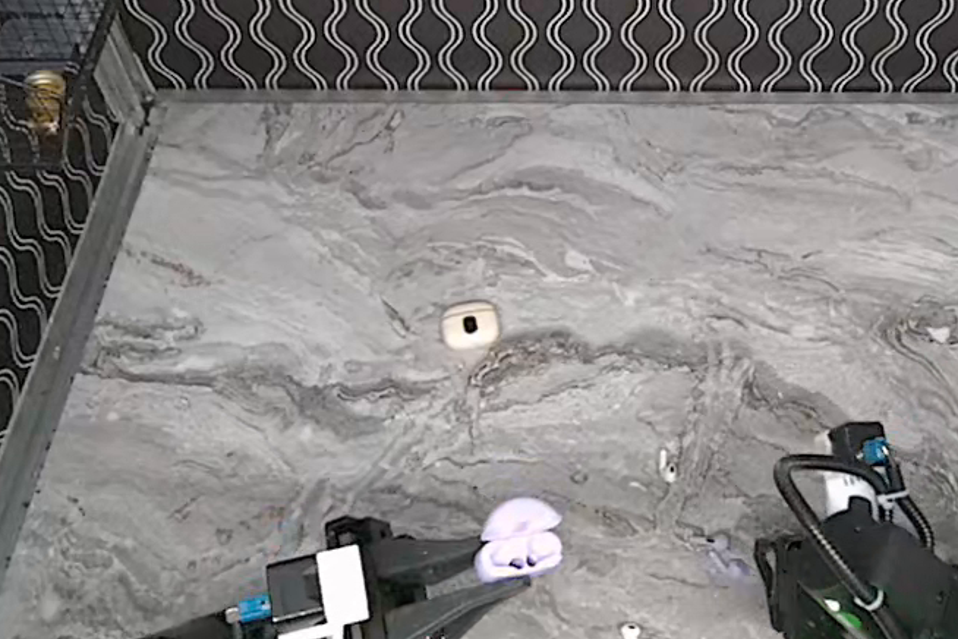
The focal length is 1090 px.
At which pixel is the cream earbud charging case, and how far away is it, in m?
(466, 327), 1.017 m
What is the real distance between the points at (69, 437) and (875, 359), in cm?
73.6
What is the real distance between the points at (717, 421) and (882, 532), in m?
0.37
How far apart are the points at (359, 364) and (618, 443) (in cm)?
25.4
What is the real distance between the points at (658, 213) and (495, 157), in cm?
18.9
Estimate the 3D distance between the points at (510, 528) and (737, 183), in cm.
61.2
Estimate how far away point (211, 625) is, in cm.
59.8
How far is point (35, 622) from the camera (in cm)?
87.0
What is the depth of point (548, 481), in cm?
94.5
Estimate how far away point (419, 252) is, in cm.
109.6
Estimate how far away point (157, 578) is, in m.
0.89
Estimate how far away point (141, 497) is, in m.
0.94
